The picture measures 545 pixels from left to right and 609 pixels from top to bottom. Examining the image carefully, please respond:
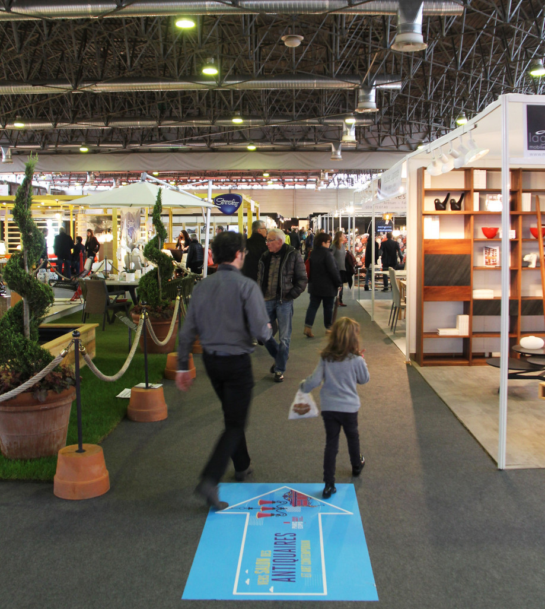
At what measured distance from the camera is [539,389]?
4.67 metres

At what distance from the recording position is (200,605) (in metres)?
2.40

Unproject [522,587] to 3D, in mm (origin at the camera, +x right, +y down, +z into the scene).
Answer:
(1107, 1250, 2527)

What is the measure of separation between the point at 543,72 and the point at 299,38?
17.4 feet

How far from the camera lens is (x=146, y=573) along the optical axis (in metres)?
2.63

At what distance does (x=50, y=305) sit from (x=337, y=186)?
3506cm

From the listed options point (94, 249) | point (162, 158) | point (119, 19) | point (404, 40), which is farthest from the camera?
point (162, 158)

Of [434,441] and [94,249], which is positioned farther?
[94,249]

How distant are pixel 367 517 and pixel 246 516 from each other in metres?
0.66

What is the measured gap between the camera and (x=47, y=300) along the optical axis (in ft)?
13.1

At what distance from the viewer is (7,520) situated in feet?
10.3

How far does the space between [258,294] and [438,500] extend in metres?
1.63

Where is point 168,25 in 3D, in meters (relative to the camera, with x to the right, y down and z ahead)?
(-2.24, -5.99, 12.29)

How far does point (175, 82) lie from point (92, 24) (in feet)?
6.63

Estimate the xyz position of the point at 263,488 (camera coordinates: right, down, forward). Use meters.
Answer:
(-0.05, 1.12, 3.50)

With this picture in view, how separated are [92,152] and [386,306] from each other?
595 inches

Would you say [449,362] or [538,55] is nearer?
[449,362]

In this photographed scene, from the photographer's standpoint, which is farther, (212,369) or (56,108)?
(56,108)

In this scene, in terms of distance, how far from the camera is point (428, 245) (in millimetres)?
6715

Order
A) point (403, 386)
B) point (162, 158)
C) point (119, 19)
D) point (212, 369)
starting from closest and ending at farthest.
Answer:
1. point (212, 369)
2. point (403, 386)
3. point (119, 19)
4. point (162, 158)

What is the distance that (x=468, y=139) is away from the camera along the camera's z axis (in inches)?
188

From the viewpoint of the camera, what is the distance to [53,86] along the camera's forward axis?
12461 millimetres

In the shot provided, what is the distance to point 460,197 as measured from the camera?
6.85 metres
